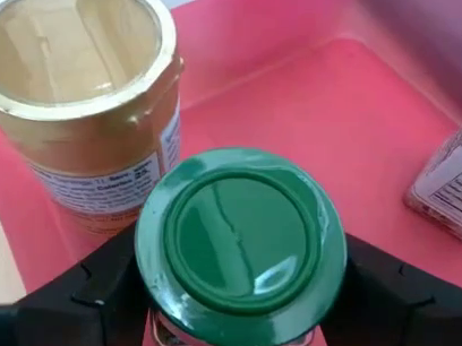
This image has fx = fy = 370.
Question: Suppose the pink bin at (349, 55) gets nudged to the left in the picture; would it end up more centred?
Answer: yes

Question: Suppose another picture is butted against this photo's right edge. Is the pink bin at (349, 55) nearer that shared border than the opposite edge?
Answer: yes

